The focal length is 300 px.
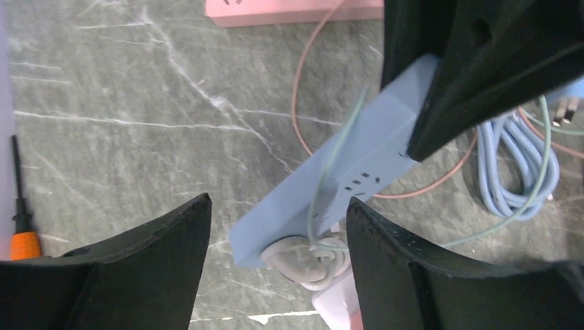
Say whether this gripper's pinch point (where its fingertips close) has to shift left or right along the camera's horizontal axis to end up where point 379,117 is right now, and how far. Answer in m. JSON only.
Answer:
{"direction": "right", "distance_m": 0.051}

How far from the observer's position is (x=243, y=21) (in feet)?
1.015

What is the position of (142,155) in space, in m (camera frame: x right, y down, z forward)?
(-0.170, -0.013, 0.338)

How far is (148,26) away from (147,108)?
97mm

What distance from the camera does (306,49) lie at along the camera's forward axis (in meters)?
0.308

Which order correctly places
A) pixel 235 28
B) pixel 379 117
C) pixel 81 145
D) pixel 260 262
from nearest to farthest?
pixel 379 117, pixel 260 262, pixel 235 28, pixel 81 145

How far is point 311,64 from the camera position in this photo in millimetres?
308

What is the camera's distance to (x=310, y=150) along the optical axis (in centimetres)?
30.4

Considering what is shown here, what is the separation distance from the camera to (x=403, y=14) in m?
0.132

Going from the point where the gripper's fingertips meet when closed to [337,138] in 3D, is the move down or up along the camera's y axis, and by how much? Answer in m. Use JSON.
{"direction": "up", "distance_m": 0.033}

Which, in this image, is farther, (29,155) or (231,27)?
(29,155)

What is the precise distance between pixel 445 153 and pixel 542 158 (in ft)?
0.249

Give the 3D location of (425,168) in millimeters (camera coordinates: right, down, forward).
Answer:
(129, 1, 284)

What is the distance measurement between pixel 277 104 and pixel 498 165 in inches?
8.62

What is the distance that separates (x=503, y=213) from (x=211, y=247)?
28.6 centimetres

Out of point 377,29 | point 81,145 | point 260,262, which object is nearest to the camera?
point 260,262

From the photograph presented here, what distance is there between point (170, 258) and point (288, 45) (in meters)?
0.270

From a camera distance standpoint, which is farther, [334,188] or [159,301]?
[334,188]

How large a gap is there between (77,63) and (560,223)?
540mm

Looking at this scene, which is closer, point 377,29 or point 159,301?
point 159,301

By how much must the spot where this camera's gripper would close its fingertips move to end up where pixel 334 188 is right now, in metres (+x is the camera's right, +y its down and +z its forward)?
(0.030, -0.005, 0.015)

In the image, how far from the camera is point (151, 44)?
0.342 metres

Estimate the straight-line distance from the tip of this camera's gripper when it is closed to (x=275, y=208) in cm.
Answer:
3.5

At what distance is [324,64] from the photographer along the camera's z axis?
0.305m

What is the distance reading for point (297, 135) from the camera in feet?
1.009

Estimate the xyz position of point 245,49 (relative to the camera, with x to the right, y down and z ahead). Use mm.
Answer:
(-49, -128, 321)

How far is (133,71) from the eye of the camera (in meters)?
0.344
